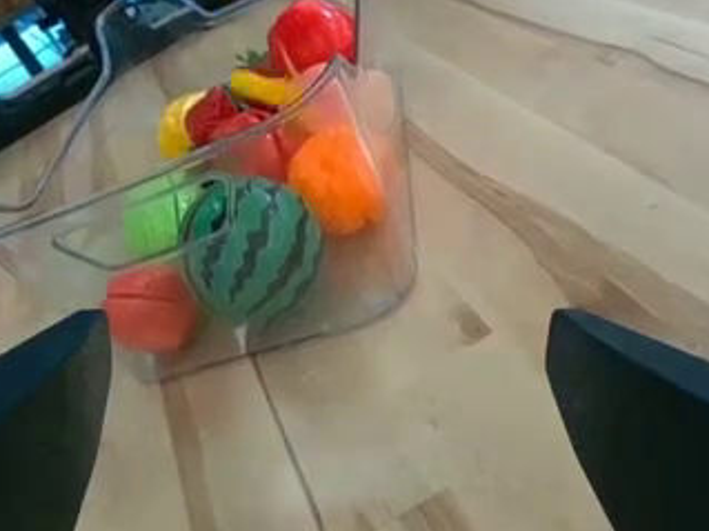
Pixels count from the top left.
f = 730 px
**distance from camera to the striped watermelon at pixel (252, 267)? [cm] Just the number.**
28.8

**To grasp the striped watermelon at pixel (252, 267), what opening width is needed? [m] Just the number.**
0.054

